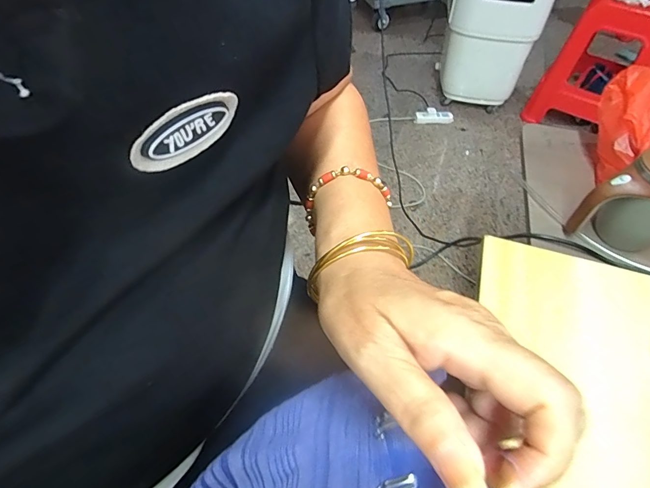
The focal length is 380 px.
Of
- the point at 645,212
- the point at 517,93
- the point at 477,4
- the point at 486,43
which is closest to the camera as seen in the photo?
the point at 645,212

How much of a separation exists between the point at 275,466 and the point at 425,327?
3.58 inches

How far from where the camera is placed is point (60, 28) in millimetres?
84

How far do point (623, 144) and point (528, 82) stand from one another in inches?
60.80

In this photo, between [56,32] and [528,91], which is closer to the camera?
[56,32]

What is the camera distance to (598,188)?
1.629 ft

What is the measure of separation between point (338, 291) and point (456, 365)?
0.064 meters

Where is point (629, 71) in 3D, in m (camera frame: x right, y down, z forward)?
(0.512, -0.289, 0.603)

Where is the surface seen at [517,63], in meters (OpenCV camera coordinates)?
(0.790, -0.736, 1.501)

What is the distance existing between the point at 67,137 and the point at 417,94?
1.878 metres

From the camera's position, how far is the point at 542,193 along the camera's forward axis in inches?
23.93

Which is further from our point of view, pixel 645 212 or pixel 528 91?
pixel 528 91

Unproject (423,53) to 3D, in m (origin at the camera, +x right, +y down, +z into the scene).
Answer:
(0.533, -1.019, 2.005)

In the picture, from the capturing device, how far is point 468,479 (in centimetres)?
11.8

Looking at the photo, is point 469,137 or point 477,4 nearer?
point 477,4

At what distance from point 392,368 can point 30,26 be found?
0.463ft

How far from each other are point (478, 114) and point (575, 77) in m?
0.526

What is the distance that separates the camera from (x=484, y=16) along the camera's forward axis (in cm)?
133.5

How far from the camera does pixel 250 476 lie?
172mm

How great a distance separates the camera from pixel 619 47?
78.76 inches

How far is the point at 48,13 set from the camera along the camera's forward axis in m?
0.083

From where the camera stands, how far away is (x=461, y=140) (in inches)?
62.14

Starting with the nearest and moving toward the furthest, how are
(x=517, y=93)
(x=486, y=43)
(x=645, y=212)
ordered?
(x=645, y=212)
(x=486, y=43)
(x=517, y=93)
